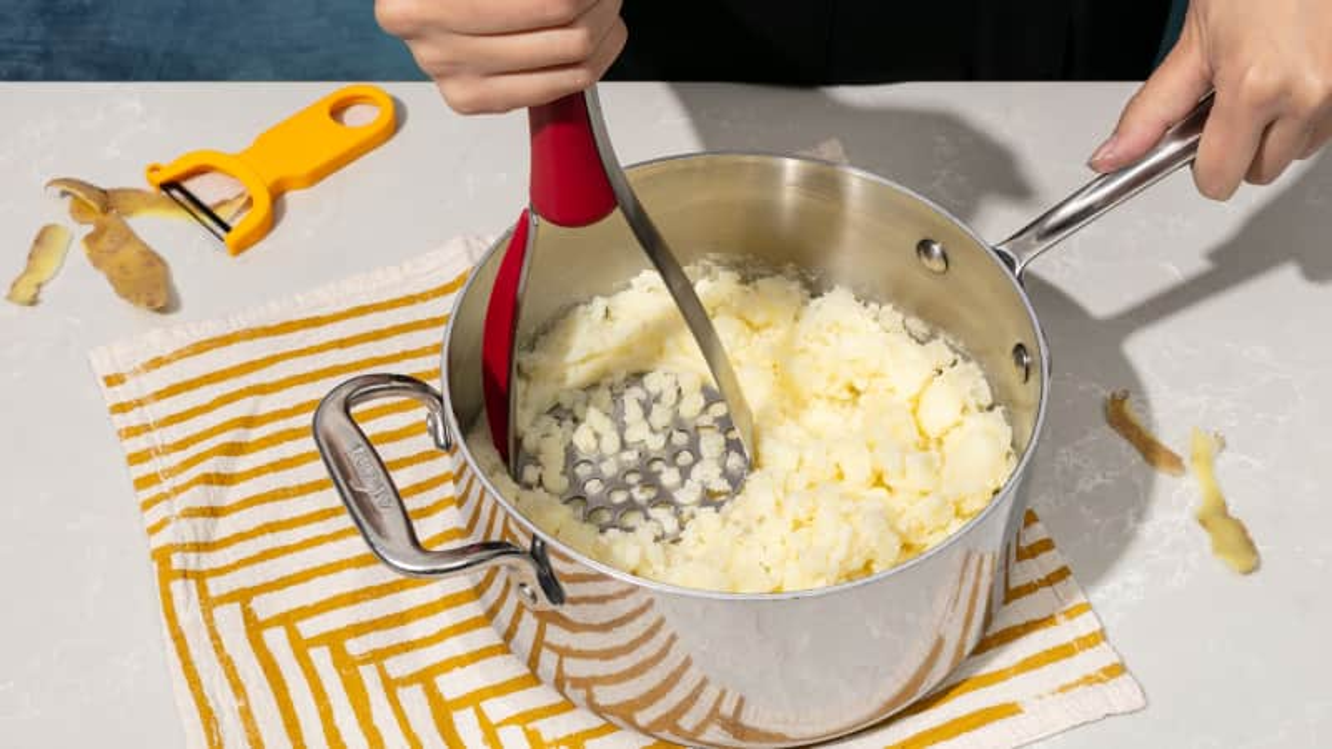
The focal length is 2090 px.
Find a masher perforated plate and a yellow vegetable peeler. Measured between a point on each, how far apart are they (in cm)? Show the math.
Masher perforated plate: pixel (646, 468), depth: about 79.4 cm
Yellow vegetable peeler: pixel (282, 162), depth: about 90.2 cm
Offset across the image: about 20.3 cm
Depth offset = 90.2 - 79.4 = 10.8 cm
Distance = sqrt(offset across the image^2 + depth offset^2) = sqrt(20.3^2 + 10.8^2) = 23.0 cm
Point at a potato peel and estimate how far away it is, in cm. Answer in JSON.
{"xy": [1217, 510], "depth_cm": 78.7}
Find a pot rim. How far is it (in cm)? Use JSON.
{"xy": [785, 595], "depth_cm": 64.5}
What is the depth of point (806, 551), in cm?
72.6
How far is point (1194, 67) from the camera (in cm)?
74.9
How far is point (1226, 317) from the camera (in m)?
0.851
